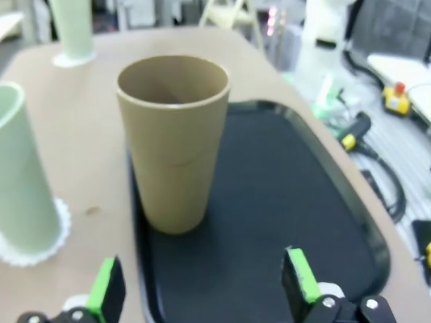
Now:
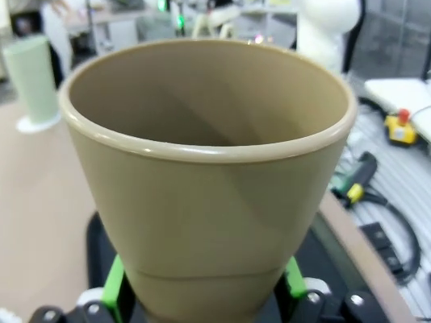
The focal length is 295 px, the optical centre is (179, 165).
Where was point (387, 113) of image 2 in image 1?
[384, 85]
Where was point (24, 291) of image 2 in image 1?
[69, 181]
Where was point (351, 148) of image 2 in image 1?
[349, 108]
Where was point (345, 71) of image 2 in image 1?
[347, 39]
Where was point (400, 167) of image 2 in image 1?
[393, 131]
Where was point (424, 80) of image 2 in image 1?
[426, 64]
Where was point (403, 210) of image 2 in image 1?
[392, 166]
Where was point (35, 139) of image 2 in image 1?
[73, 72]
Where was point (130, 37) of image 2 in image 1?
out of view
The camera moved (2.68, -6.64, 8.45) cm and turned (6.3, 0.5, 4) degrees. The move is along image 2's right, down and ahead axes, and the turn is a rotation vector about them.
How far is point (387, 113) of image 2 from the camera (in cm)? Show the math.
Same point in image 1: (384, 85)
Lens distortion: too large to triangulate
Depth ≈ 71.6 cm
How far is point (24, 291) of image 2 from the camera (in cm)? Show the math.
Same point in image 1: (69, 181)
Lens distortion: too large to triangulate
Depth ≈ 26.5 cm
